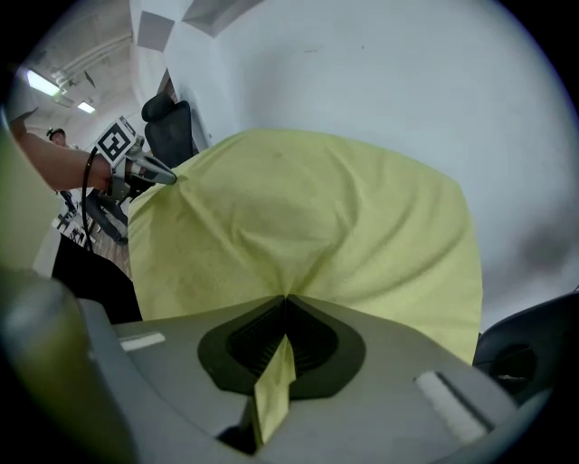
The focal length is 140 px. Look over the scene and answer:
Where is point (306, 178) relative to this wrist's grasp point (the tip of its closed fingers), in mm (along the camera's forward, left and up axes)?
(135, -38, 146)

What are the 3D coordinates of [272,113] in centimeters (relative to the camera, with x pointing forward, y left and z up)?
(52.6, 7.8, 54.3)

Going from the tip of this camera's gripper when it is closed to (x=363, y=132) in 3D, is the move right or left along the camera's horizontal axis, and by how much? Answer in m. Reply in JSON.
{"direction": "right", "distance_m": 0.250}

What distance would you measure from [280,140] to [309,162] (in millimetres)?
178

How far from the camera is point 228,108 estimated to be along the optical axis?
0.625 meters

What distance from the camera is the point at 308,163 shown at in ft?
0.895

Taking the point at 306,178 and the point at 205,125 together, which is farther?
the point at 205,125

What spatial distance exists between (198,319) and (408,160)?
1.559 feet

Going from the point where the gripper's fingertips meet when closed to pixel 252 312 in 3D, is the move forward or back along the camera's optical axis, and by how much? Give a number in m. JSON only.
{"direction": "back", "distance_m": 0.028}

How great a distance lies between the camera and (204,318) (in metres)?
0.063

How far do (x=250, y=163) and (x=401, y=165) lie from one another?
36.3 centimetres

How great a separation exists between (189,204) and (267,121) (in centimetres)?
59.8

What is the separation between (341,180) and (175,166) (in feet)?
3.353

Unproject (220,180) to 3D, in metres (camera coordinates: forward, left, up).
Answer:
(0.276, 0.154, 0.108)

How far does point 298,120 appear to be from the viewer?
477 mm

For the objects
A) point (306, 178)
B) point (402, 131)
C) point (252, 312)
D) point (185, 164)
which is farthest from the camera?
point (185, 164)

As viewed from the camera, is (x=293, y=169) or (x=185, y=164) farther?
(x=185, y=164)

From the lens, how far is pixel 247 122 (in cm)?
66.2

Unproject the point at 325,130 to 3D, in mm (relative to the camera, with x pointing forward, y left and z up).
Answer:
(440, -136, 375)

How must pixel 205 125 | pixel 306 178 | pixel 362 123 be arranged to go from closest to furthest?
pixel 306 178
pixel 362 123
pixel 205 125

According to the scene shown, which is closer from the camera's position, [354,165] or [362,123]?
[354,165]

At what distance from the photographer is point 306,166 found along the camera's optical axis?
0.268 m

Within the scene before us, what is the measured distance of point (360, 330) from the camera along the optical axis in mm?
58

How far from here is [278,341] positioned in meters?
0.094

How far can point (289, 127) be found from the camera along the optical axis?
529 millimetres

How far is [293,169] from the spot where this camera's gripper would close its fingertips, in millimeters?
238

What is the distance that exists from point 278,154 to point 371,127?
31.8cm
